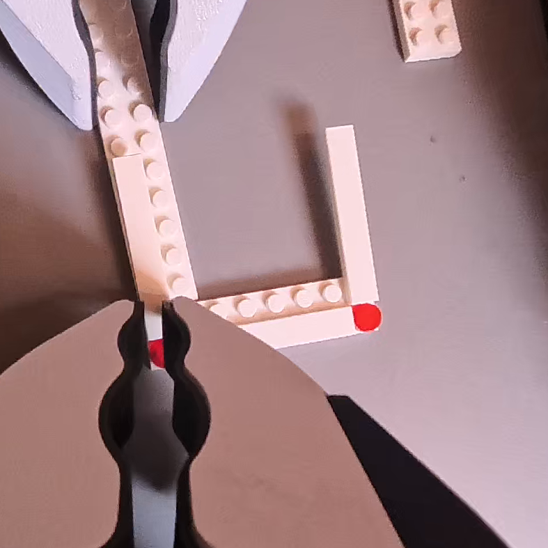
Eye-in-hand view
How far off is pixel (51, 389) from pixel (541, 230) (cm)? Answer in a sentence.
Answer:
It's about 15.5 cm.
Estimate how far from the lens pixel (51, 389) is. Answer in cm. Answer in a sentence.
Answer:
Pixel (51, 389) sits about 8.9 cm away.
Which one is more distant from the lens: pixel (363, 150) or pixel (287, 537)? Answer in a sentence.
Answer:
Pixel (363, 150) is further away.
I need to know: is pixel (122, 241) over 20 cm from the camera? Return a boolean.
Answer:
false
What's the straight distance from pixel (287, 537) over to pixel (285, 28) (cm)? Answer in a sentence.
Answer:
The distance is about 14.8 cm.
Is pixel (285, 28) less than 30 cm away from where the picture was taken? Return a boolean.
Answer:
true
